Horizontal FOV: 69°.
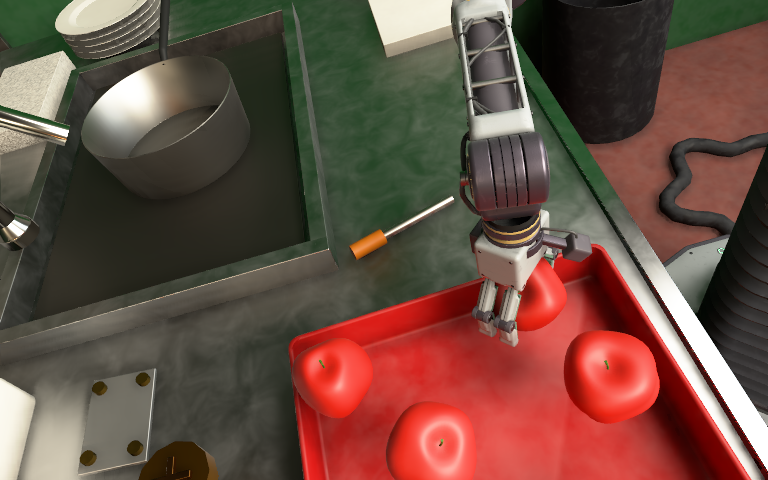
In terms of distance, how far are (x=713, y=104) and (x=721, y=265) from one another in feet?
4.589

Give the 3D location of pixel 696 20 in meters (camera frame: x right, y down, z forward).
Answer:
(1.320, -0.927, 2.356)

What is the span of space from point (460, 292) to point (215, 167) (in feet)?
1.965

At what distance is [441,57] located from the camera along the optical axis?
1.258m

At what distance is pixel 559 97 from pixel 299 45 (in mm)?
1177

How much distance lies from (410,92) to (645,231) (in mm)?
1126

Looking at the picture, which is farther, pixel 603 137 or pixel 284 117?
pixel 603 137

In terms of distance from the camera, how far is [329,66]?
133.5cm

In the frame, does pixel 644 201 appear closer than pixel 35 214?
No

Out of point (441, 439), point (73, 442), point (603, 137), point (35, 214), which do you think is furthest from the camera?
point (603, 137)

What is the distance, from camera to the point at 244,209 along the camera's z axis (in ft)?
3.506

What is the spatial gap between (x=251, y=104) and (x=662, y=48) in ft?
4.856

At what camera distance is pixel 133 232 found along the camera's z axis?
3.604ft

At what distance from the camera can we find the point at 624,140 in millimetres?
2176

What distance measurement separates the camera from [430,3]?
1344mm

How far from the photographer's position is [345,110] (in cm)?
121.5

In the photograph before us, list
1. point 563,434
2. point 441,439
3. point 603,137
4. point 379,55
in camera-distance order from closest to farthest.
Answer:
point 441,439 → point 563,434 → point 379,55 → point 603,137

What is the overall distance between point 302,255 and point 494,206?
428mm

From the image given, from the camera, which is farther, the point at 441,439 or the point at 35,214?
the point at 35,214

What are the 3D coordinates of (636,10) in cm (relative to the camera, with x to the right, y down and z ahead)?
(79.6, -72.3, 175.8)

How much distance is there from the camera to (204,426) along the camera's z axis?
32.32 inches

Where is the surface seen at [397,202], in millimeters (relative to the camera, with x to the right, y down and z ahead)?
(25, -68, 1013)

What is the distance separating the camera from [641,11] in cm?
176.5
